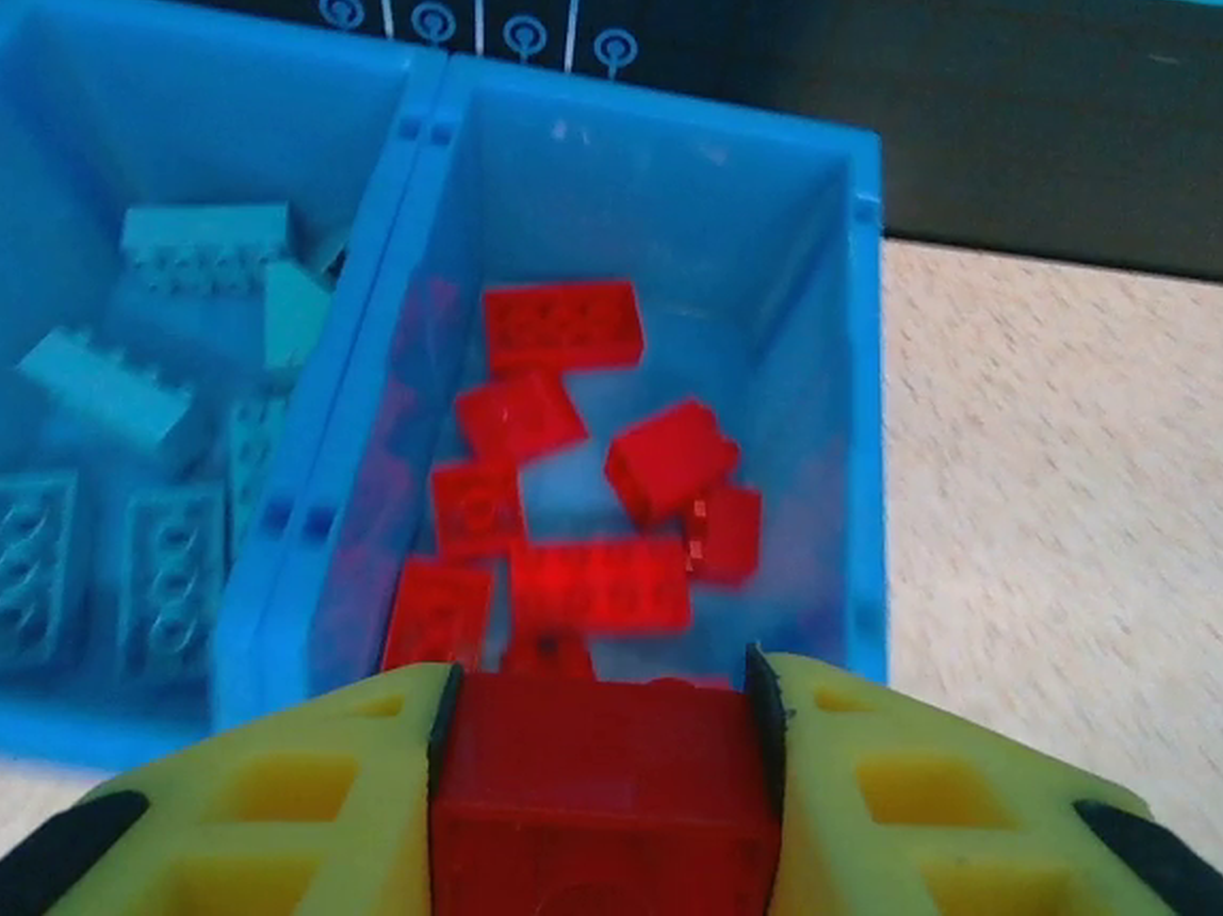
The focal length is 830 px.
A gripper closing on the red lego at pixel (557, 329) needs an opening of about 3.6 cm.
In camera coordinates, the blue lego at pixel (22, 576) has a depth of 28.5 cm.
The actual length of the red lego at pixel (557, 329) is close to 6.3 cm.
